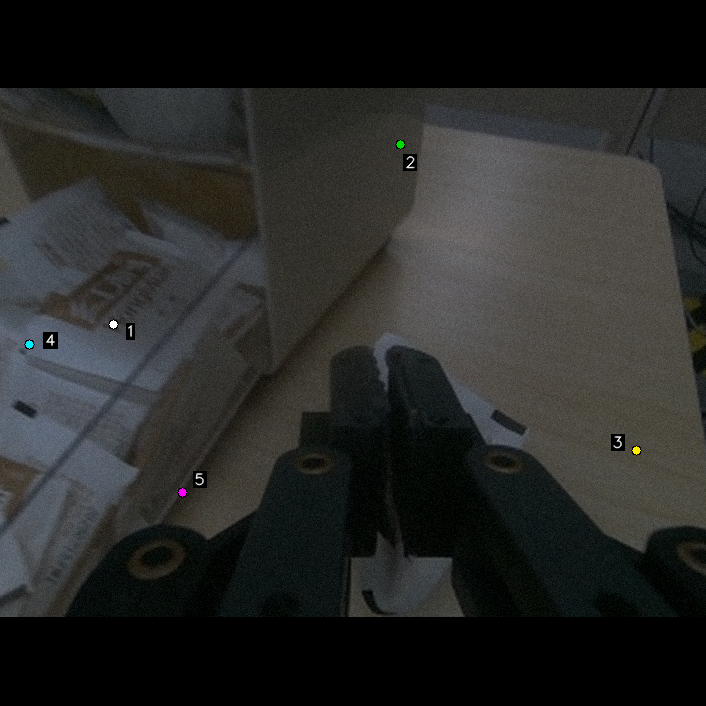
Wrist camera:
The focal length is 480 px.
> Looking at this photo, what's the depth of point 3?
19.8 centimetres
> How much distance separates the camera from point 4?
14.6 centimetres
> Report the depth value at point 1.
15.2 centimetres
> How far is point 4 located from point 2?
17.8 centimetres
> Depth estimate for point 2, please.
23.0 centimetres
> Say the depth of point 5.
17.4 centimetres
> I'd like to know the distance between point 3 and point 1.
20.4 centimetres
